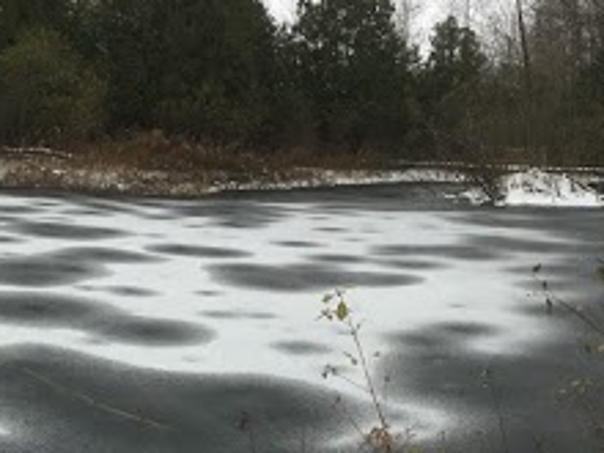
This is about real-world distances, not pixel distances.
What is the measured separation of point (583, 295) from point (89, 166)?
14.3 m

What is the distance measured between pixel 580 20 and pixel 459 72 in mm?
5882

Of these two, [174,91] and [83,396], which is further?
[174,91]

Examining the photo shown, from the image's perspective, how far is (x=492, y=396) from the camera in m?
8.38

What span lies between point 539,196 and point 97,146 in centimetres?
756

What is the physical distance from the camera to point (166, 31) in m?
27.2

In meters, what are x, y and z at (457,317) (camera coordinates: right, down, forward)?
(1.07, 0.64, 11.08)

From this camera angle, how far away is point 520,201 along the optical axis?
83.5 ft

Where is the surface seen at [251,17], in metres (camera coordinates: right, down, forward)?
(-0.95, -3.72, 27.77)

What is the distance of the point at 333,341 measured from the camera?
995cm

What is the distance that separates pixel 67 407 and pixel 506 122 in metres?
22.7

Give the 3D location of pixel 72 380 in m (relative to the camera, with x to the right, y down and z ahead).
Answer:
(-1.27, 0.85, 8.42)

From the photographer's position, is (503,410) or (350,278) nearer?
(503,410)

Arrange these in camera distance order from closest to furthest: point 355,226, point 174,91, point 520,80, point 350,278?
1. point 350,278
2. point 355,226
3. point 174,91
4. point 520,80

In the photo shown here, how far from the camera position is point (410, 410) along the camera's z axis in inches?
317

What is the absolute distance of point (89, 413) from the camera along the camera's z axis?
7.70 m

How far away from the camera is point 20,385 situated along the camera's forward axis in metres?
8.23

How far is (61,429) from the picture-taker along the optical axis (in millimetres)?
7377

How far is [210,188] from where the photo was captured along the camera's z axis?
25540 mm

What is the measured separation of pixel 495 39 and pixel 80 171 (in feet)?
55.3

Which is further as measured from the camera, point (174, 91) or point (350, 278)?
point (174, 91)

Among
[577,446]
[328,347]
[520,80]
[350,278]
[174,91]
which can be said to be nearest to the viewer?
[577,446]

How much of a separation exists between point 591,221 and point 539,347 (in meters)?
11.9
